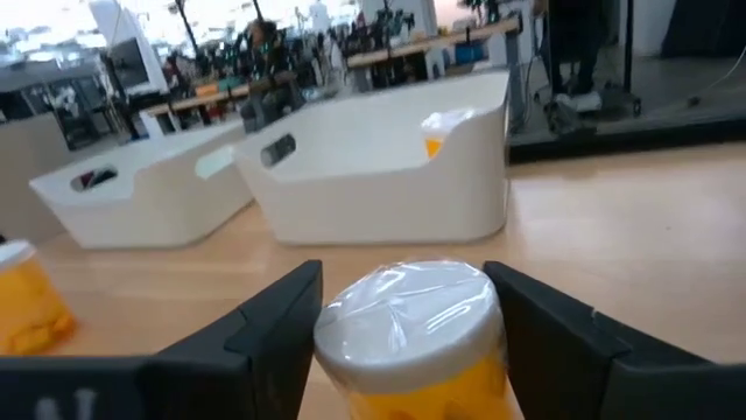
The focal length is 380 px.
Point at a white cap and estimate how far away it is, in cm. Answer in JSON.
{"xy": [408, 314], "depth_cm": 8.6}
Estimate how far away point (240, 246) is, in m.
0.335
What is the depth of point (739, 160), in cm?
25.6
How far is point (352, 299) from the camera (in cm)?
9.7
